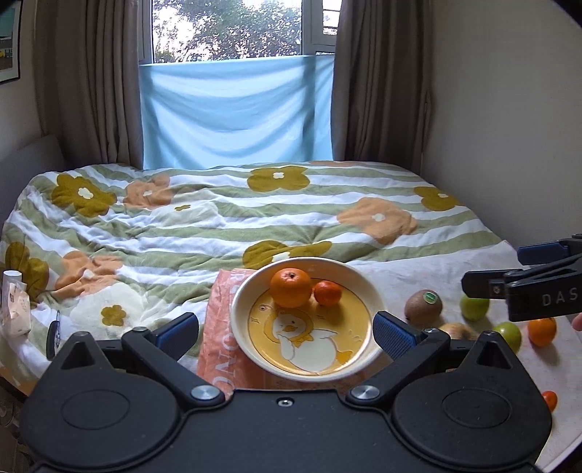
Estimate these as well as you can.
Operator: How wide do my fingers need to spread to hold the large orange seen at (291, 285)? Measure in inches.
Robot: 2.2 inches
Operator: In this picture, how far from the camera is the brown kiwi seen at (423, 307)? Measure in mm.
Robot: 325 millimetres
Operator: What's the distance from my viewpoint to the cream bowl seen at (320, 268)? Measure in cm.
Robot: 40.1 centimetres
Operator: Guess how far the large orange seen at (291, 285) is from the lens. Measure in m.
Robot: 0.342 metres
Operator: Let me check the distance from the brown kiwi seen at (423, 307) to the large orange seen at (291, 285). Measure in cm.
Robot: 18.0 centimetres
